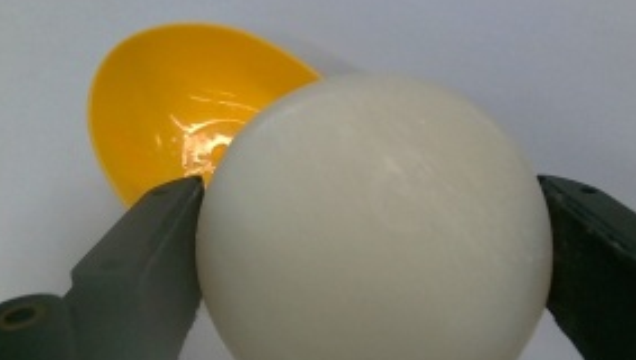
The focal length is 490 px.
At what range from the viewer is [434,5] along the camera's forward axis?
0.242 metres

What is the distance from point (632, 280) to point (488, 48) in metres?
0.178

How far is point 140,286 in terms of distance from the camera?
67mm

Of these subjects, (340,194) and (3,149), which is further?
(3,149)

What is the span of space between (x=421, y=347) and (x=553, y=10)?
21.0cm

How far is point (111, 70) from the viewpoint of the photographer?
0.183 meters

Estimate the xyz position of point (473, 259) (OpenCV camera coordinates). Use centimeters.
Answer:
(2.5, 1.3, 8.0)

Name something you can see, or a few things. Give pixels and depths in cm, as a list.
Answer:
- orange bowl [187, 104]: 19.5 cm
- cream-white ball [374, 250]: 7.9 cm

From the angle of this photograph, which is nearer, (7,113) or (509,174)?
(509,174)

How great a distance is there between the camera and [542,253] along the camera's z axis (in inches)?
3.38

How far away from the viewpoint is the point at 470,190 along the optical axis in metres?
0.082

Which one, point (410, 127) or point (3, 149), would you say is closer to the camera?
point (410, 127)

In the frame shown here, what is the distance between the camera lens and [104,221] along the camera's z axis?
22.1 cm

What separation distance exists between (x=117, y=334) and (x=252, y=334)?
0.97 inches

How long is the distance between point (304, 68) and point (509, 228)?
11.4cm

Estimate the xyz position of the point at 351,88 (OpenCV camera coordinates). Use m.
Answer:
(0.006, -0.016, 0.088)

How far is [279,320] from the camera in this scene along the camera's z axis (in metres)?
0.083

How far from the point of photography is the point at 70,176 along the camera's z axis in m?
0.234
